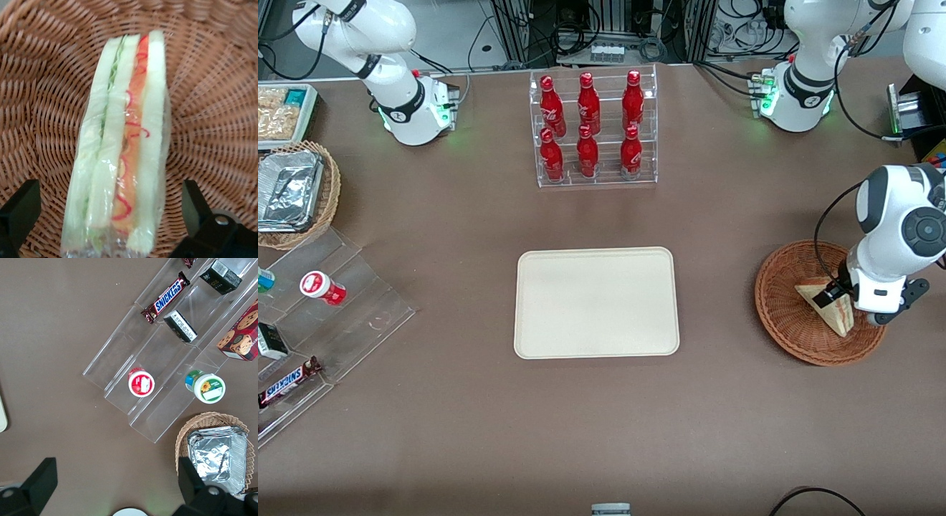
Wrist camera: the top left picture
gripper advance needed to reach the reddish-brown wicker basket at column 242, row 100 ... 5.8 centimeters
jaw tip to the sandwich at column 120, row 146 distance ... 3.7 centimeters
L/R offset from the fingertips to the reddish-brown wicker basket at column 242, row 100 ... 10.5 centimeters to the right
